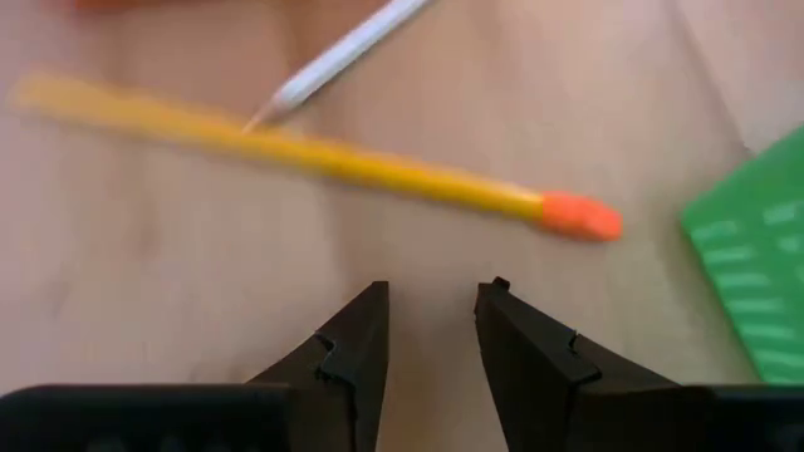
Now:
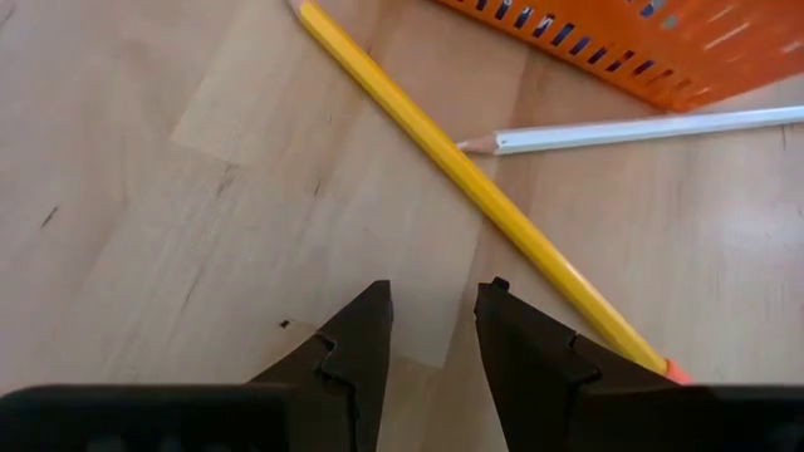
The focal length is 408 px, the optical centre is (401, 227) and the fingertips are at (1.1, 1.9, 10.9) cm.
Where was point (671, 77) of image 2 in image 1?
out of view
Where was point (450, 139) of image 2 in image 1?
[243, 120]
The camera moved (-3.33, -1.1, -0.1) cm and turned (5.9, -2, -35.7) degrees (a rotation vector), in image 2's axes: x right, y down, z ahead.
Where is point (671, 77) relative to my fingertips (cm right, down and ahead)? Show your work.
In image 1: out of view, so can't triangulate
Depth by eye ≈ 12.8 cm
Right of the camera ≈ 8.6 cm
Down from the camera ≈ -4.8 cm
From the fingertips = (right, down, depth) - fingertips = (8.6, -4.8, 12.8) - (1.1, 1.9, 10.9) = (7.5, -6.7, 1.9) cm
Between the fingers? no
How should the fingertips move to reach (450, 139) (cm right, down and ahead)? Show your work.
In image 1: (243, 120)
Lens distortion: small
Corrected for the turn = (243, 120) rotated by (-5.9, 2, 35.7) degrees = (338, 98)
Shift in x = 338 - 450 = -112 px
Pixels from centre = 338 - 401 = -63 px
Depth = (focal length * move right - pixels from centre * move ahead) / shift = (408 * (-3.33) - (-63) * (-0.1)) / (-112) = (-1358.64 - 6.3) / (-112) = -1364.94 / (-112) = 12.2 cm
Right of the camera = (x - centre x) * depth / focal length = (450 - 401) * 12.2 / 408 = 1.5 cm
Down from the camera = (y - centre y) * depth / focal length = (139 - 227) * 12.2 / 408 = -2.6 cm
From the fingertips = (right, down, depth) - fingertips = (1.5, -2.6, 12.2) - (1.1, 1.9, 10.9) = (0.4, -4.5, 1.3) cm
Between the fingers? no
